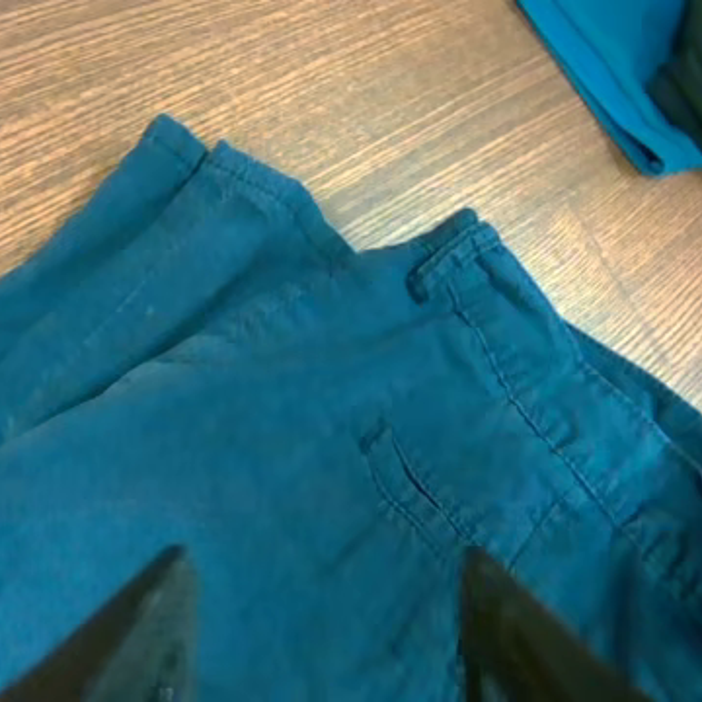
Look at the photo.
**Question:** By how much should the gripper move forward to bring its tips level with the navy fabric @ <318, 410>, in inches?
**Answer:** Along the tool axis, the navy fabric @ <318, 410> sits beyond the tool tip by 4 inches.

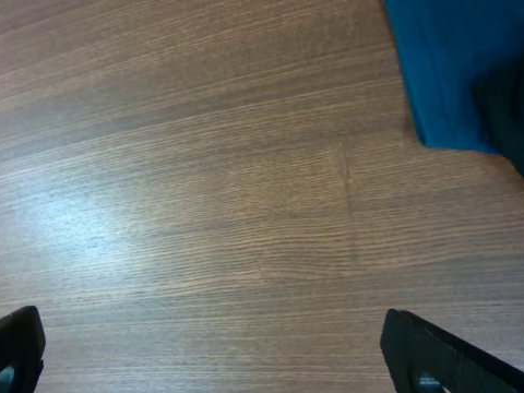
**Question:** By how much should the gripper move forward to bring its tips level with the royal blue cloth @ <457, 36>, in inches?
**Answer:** Along the tool axis, the royal blue cloth @ <457, 36> sits beyond the tool tip by 8 inches.

